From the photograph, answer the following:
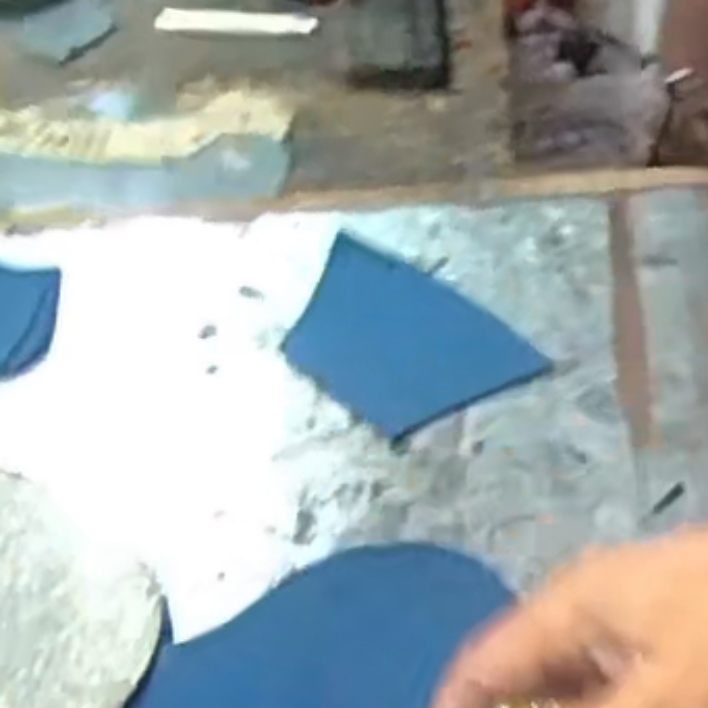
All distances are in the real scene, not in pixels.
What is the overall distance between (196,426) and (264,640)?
0.112 m

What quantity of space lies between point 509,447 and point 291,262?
5.66 inches

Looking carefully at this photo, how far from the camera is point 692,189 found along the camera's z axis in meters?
0.595

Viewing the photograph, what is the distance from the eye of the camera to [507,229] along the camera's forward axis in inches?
23.39

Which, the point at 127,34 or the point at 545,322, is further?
the point at 127,34

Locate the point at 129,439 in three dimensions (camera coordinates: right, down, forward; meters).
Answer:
(-0.092, 0.036, 0.565)

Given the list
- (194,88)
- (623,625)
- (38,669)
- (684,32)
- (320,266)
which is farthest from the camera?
(684,32)

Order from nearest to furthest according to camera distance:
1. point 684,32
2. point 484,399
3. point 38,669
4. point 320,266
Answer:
point 38,669 → point 484,399 → point 320,266 → point 684,32

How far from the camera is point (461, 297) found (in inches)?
22.70

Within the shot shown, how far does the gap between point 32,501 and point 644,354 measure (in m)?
0.258

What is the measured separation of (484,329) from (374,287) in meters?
0.056

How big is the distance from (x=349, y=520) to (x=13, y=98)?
1.192 feet

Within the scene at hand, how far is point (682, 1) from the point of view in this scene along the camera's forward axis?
2.002 m

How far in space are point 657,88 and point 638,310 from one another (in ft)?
1.712

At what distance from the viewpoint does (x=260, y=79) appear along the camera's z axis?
73.2 cm

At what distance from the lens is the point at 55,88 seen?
768 mm

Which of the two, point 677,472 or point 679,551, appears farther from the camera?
point 677,472

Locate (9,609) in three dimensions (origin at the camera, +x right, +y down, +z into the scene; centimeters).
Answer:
(-12.7, 9.6, 51.1)

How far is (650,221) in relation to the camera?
0.585 meters

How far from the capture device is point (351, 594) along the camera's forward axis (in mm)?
496

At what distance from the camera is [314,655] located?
1.578 ft

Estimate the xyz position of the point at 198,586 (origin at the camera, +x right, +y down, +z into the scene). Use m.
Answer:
(-0.058, 0.089, 0.511)
